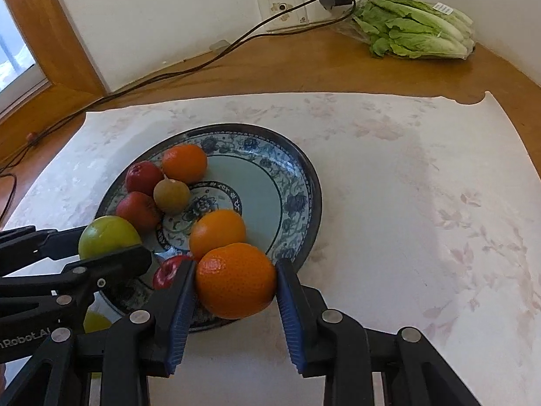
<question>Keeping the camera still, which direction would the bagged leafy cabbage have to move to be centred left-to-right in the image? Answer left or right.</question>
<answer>left</answer>
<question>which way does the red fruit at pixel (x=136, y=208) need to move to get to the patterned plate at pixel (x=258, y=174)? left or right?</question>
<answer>right</answer>
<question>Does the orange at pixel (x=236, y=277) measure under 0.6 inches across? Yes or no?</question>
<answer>no</answer>
